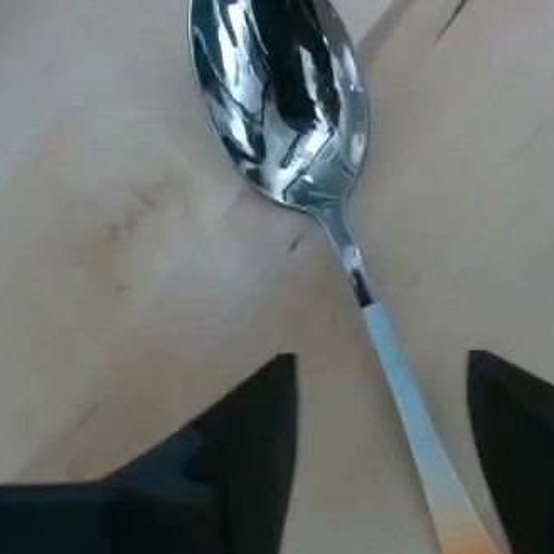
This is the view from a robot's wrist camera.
The range from the camera to the spoon is 0.110 m.
Measured against the claw, the spoon lies left.
